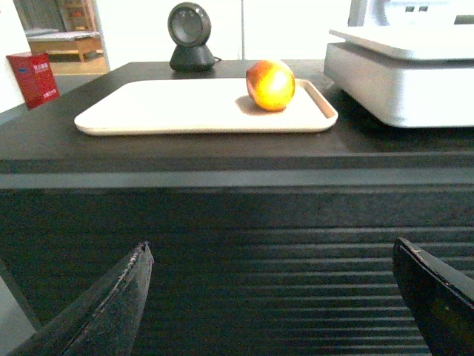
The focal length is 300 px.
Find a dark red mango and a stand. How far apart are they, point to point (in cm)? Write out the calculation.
Dark red mango: pixel (269, 84), depth: about 36.5 cm
Stand: pixel (192, 33), depth: about 64.0 cm
Difference across the image: about 24.9 cm
Depth difference = 64.0 - 36.5 = 27.5 cm
Distance = sqrt(difference across the image^2 + depth difference^2) = sqrt(24.9^2 + 27.5^2) = 37.1 cm
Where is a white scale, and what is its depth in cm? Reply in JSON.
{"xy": [401, 81], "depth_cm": 27.7}
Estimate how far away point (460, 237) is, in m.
0.33
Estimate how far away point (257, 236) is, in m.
0.33
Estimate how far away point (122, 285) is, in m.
0.08
